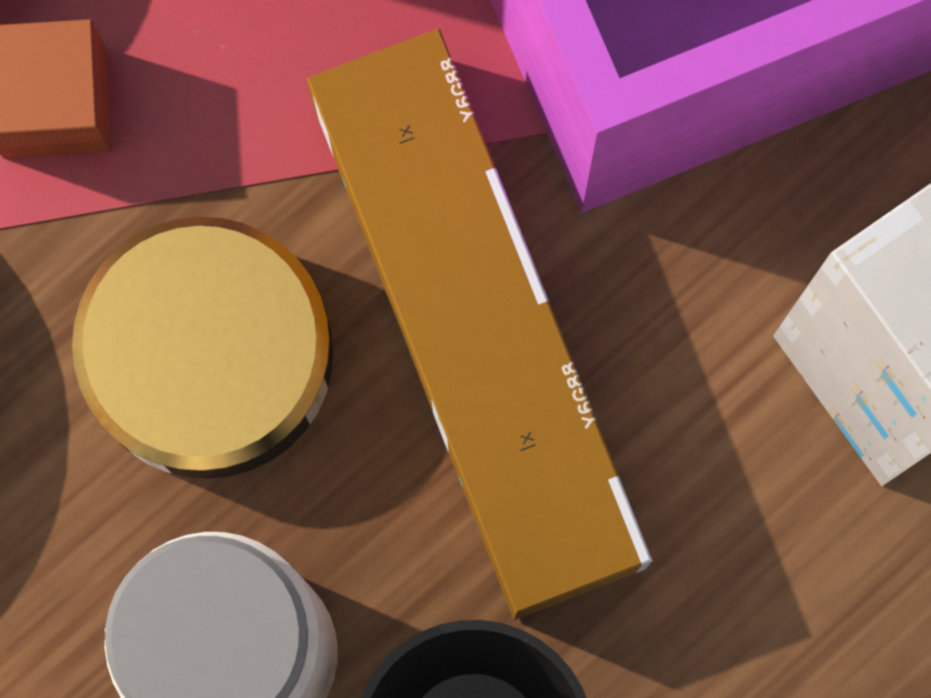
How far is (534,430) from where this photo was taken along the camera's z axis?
34.60 inches

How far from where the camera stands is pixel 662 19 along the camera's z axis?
0.938 metres

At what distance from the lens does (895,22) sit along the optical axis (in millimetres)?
833

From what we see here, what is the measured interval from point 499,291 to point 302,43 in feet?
0.403

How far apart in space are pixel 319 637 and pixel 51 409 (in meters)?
0.171

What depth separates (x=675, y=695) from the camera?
0.905 meters

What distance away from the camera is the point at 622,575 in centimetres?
89.3

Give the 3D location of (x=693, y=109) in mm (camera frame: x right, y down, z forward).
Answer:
(71, -74, 837)

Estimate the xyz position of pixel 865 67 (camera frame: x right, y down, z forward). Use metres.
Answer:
(0.131, -0.092, 0.883)

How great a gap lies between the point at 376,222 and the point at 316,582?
4.89 inches

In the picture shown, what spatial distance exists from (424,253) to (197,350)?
0.081 meters

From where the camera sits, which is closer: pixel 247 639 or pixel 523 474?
pixel 247 639

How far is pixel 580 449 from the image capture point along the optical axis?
0.878 m

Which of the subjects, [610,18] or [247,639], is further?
[610,18]

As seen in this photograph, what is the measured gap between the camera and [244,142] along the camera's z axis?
934 mm

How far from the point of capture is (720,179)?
0.932 metres
